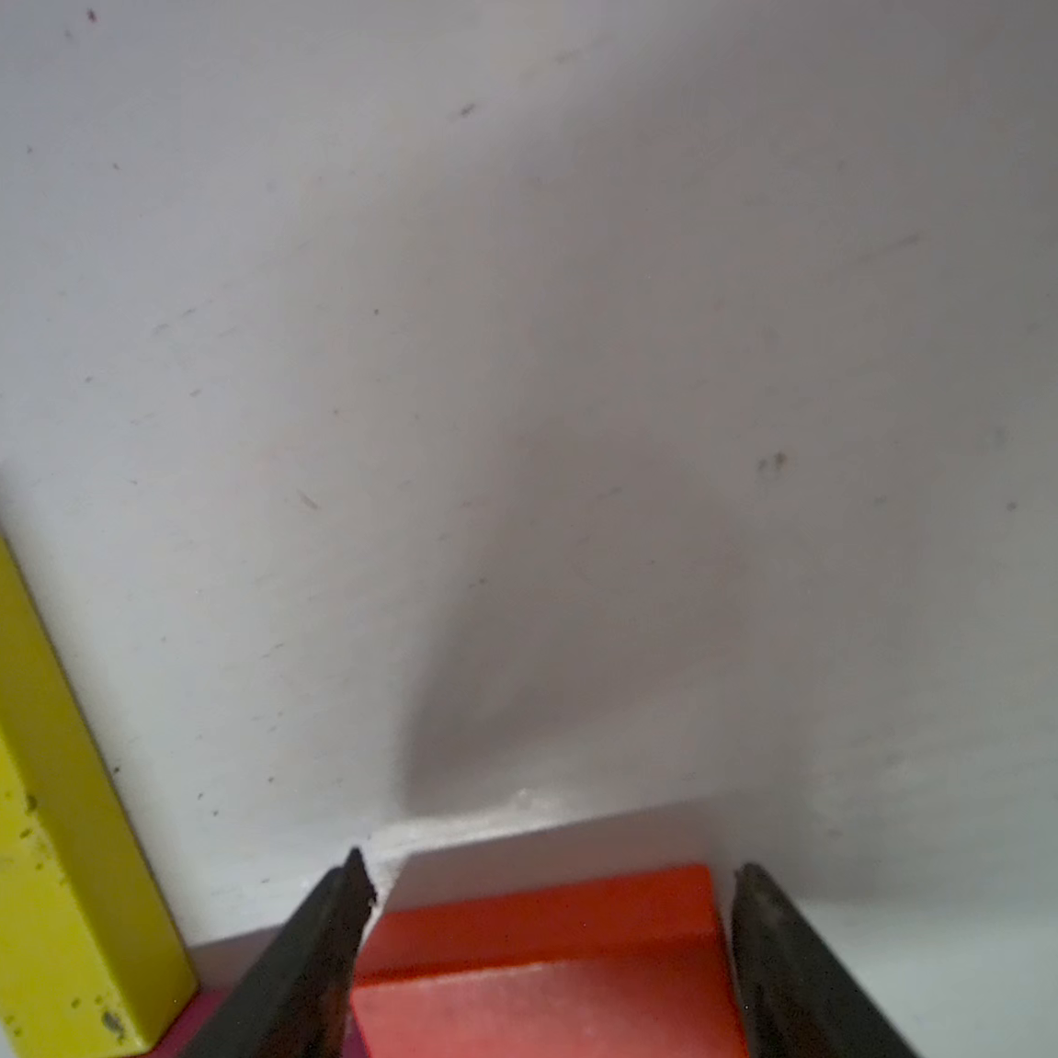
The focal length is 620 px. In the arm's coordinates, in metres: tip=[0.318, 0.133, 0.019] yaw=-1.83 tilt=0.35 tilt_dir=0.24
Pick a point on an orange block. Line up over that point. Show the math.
Orange block: pixel (555, 994)
Going straight down, the gripper lands at: (534, 900)
Error right in the image ≈ 0.004 m
Error up in the image ≈ -0.008 m
Image right, in the arm's axes = (cos(yaw), sin(yaw)) = (cos(-1.83), sin(-1.83)) = (-0.256, -0.967)
Image up, in the arm's axes = (-sin(yaw), cos(yaw)) = (0.967, -0.256)
Move = error right × image right + error up × image up = 0.004 × (-0.256, -0.967) + (-0.008) × (0.967, -0.256) = (-0.009, -0.002) m
New position = tip + move = (0.318, 0.133) + (-0.009, -0.002) = (0.309, 0.131) m
Length of the move = √((-0.009)² + (-0.002)²) = 0.009 m
Already lined up (within 0.02 m)? 0.009 < 0.02, so yes
